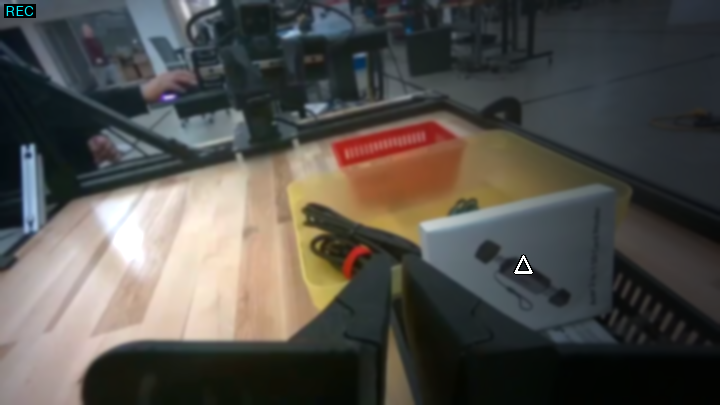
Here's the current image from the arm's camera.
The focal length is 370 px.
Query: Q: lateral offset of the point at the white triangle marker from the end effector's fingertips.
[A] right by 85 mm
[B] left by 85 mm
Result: [A] right by 85 mm
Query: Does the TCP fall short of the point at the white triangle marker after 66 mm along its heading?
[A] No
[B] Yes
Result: [B] Yes
